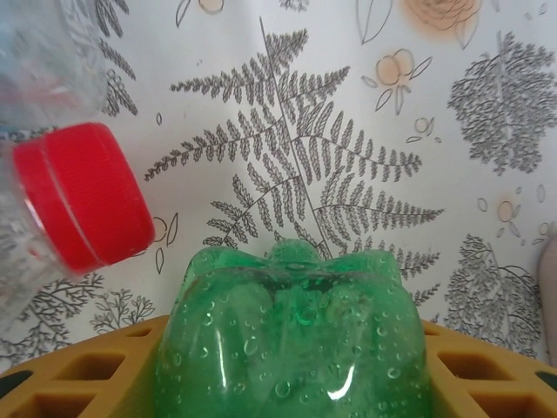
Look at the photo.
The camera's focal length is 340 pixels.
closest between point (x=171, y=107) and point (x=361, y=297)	point (x=361, y=297)
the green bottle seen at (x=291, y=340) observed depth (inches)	2.5
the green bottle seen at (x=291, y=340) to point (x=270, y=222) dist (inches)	2.2
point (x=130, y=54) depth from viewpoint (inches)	3.9
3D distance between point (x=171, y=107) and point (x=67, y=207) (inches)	2.0
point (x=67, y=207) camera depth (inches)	2.6
